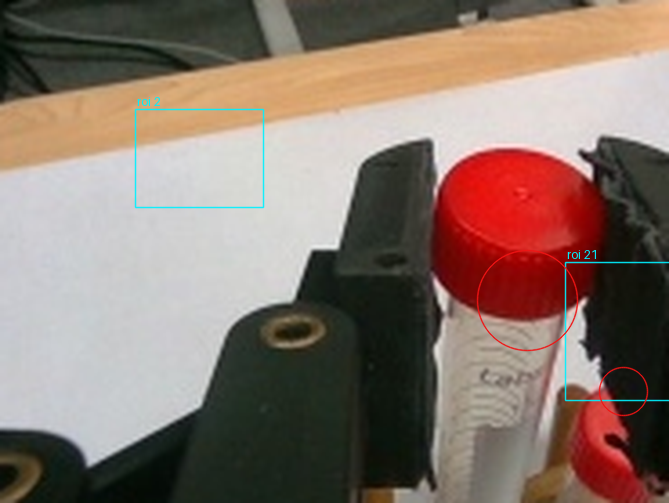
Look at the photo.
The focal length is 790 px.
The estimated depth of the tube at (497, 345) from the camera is 94 millimetres.
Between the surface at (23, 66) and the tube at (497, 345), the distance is 1738 millimetres.
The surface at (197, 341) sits 339 millimetres from the camera.
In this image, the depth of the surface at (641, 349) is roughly 79 millimetres.
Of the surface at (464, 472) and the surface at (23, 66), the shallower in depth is the surface at (464, 472).
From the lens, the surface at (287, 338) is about 70 millimetres away.
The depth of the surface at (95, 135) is 474 millimetres.
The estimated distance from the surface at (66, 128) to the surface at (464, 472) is 416 millimetres.
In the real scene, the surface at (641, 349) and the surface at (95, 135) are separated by 437 millimetres, point to point.
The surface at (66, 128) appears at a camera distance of 480 millimetres.
